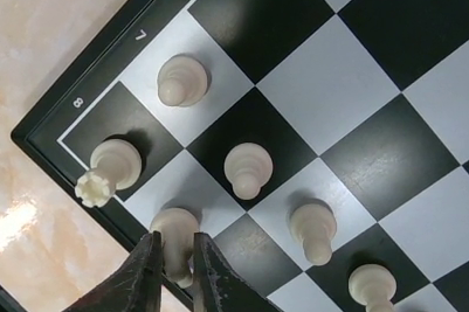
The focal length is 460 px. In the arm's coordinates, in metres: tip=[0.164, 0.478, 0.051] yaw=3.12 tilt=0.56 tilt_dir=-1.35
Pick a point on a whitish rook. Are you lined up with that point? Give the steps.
Whitish rook: pixel (107, 167)
Where the gripper would land: (180, 234)
Error right in the image ≈ -0.024 m
Error up in the image ≈ 0.022 m
Image right, in the arm's axes = (cos(yaw), sin(yaw)) = (cos(3.12), sin(3.12)) = (-1.000, 0.022)
Image up, in the arm's axes = (-sin(yaw), cos(yaw)) = (-0.022, -1.000)
Move = error right × image right + error up × image up = -0.024 × (-1.000, 0.022) + 0.022 × (-0.022, -1.000) = (0.024, -0.023) m
Goal = tip + move = (0.164, 0.478) + (0.024, -0.023) = (0.188, 0.455) m
Distance to move = √(0.024² + (-0.023)²) = 0.033 m
Lined up (within 0.02 m)? 0.033 ≥ 0.02, so no
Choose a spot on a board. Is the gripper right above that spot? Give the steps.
Board: pixel (365, 71)
Where the gripper would land: (180, 234)
Error right in the image ≈ 0.055 m
Error up in the image ≈ 0.055 m
Image right, in the arm's axes = (cos(yaw), sin(yaw)) = (cos(3.12), sin(3.12)) = (-1.000, 0.022)
Image up, in the arm's axes = (-sin(yaw), cos(yaw)) = (-0.022, -1.000)
Move = error right × image right + error up × image up = 0.055 × (-1.000, 0.022) + 0.055 × (-0.022, -1.000) = (-0.056, -0.054) m
Goal = tip + move = (0.164, 0.478) + (-0.056, -0.054) = (0.108, 0.424) m
Distance to move = √((-0.056)² + (-0.054)²) = 0.078 m
Lined up (within 0.02 m)? 0.078 ≥ 0.02, so no
